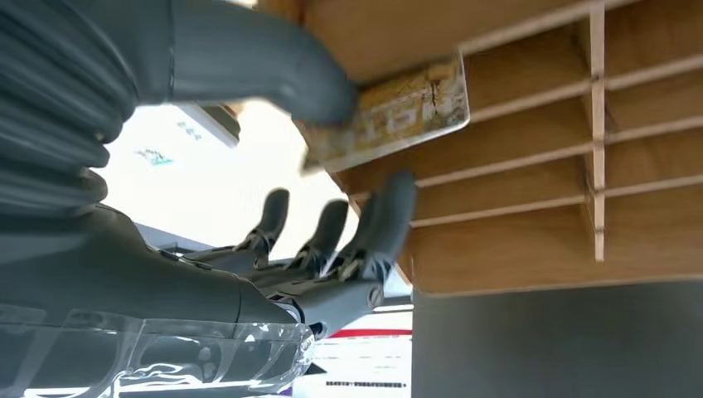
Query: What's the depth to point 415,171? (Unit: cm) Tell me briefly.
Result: 15.3 centimeters from the camera.
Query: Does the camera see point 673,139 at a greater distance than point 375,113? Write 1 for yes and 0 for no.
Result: 1
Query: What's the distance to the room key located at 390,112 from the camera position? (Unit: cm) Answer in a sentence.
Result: I'd say 10.7 centimeters.
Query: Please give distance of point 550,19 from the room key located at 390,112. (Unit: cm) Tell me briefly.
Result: Just about 4.9 centimeters.
